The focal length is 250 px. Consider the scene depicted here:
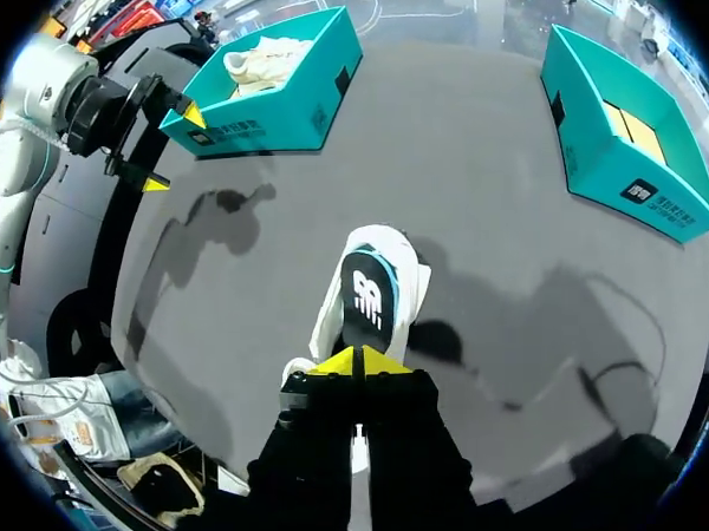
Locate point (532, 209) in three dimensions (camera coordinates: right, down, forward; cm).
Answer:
(23.9, -7.4, 27.0)

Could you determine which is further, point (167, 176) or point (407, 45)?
point (167, 176)

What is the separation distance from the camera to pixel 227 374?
0.345m

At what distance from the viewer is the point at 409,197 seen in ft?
1.057

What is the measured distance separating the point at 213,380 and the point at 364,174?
422mm

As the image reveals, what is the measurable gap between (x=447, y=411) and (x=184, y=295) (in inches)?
18.99

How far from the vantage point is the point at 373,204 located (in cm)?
33.4

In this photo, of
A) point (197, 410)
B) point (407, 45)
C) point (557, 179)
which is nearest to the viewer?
point (557, 179)

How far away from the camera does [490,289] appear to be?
0.885 feet

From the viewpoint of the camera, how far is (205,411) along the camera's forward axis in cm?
34.4

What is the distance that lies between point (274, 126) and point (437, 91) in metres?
0.286

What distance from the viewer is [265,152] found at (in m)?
0.418

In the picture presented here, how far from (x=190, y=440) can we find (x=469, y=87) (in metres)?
0.879

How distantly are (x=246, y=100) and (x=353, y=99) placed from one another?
20.5cm

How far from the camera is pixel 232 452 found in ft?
1.030

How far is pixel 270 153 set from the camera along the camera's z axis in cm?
41.3

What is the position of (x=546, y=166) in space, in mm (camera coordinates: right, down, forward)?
(285, -144, 270)

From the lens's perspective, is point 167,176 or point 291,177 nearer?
point 291,177

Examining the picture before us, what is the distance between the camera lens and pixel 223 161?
0.453 m

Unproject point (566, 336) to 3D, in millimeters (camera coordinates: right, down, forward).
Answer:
(269, 95, 225)

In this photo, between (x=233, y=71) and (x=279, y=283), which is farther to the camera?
(x=233, y=71)

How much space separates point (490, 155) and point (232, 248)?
43.5cm

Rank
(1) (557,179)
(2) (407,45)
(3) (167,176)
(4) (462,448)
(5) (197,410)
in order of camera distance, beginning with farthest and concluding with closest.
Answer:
(3) (167,176) > (2) (407,45) > (5) (197,410) > (1) (557,179) > (4) (462,448)
